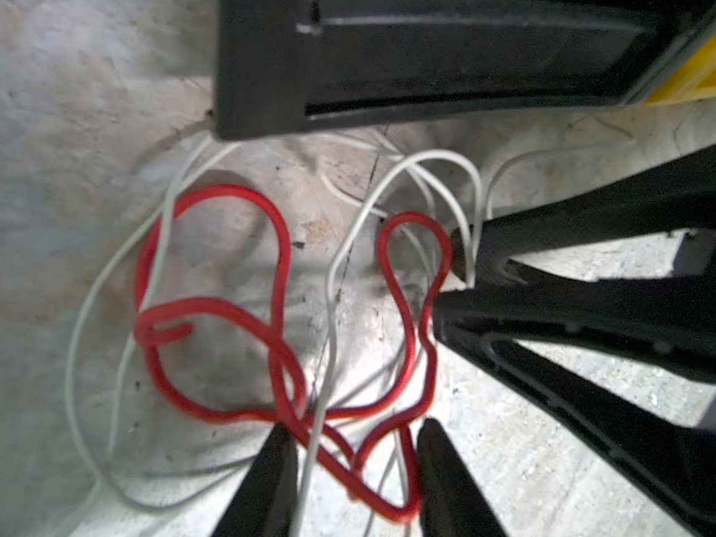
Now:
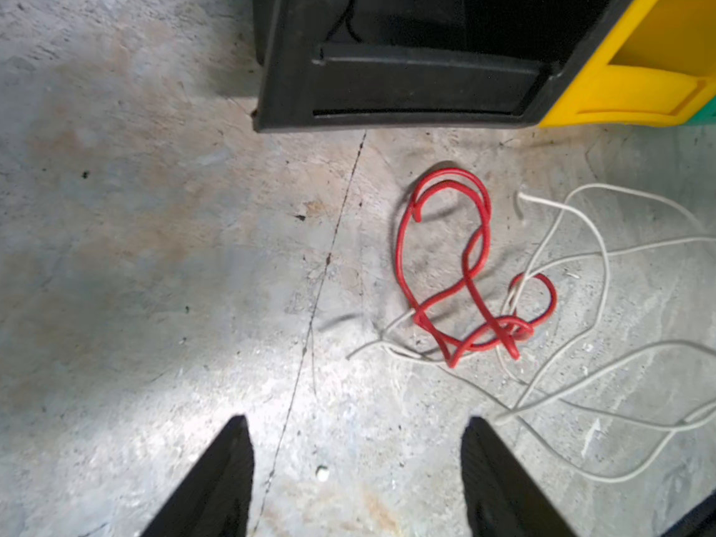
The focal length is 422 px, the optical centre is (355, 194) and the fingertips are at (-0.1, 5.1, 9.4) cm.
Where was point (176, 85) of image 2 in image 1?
[101, 62]
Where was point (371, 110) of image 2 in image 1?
[399, 101]
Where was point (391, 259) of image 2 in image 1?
[432, 292]
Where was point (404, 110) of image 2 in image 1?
[448, 97]
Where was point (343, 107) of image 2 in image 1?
[356, 97]
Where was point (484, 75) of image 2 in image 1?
[577, 37]
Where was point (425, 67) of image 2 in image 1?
[488, 29]
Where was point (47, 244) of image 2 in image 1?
out of view
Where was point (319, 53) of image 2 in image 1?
[312, 14]
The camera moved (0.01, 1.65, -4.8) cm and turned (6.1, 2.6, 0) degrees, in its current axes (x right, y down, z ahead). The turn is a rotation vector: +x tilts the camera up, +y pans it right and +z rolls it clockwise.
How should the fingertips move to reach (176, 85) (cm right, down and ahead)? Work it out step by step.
Match in image 1: (101, 62)
Lens distortion: small
Without the rotation = (101, 62) rotated by (-6.1, -2.6, 0) degrees = (82, 107)
Parallax in x = 82 - 176 = -94 px
Pixels from centre = 82 - 355 = -273 px
Depth = (focal length * move right - pixels from centre * move ahead) / parallax = (422 * 0.01 - (-273) * (-4.8)) / (-94) = (4.22 - 1310.4) / (-94) = -1306.18 / (-94) = 13.9 cm
Right of the camera ~ -5.9 cm
Down from the camera ~ -3.4 cm
Offset = (right, down, depth) - fingertips = (-5.9, -3.4, 13.9) - (-0.1, 5.1, 9.4) = (-5.8, -8.5, 4.5) cm
Would the fingertips close on that exact spot? no
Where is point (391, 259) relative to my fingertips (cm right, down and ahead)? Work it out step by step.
Match in image 1: (432, 292)
Lens distortion: small
Without the rotation = (432, 292) rotated by (-6.1, -2.6, 0) degrees = (414, 340)
Parallax in y = 340 - 259 = 81 px
Pixels from centre = 340 - 194 = 146 px
Depth = (focal length * move down - pixels from centre * move ahead) / parallax = (422 * 1.65 - 146 * (-4.8)) / 81 = (696.3 - (-700.8)) / 81 = 1397.1 / 81 = 17.2 cm
Right of the camera ~ 1.5 cm
Down from the camera ~ 2.5 cm
Offset = (right, down, depth) - fingertips = (1.5, 2.5, 17.2) - (-0.1, 5.1, 9.4) = (1.6, -2.6, 7.8) cm
Would the fingertips close on that exact spot? no
